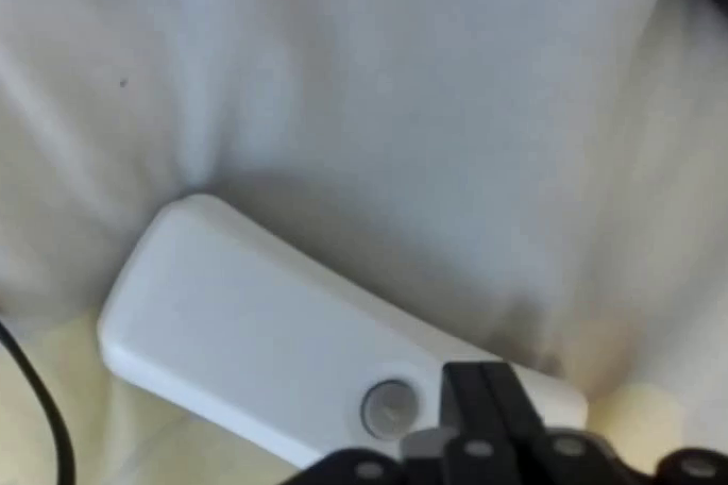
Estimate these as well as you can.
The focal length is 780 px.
**Which direction should a lid resting on the round grey button at <391, 410> be shifted in the image to cover the white remote instead, left or right?
1) left
2) right**
1

**If I tell you to grab whichever is farther right in the image, which do you take, the white remote or the round grey button at <391, 410>?
1) the round grey button
2) the white remote**
1

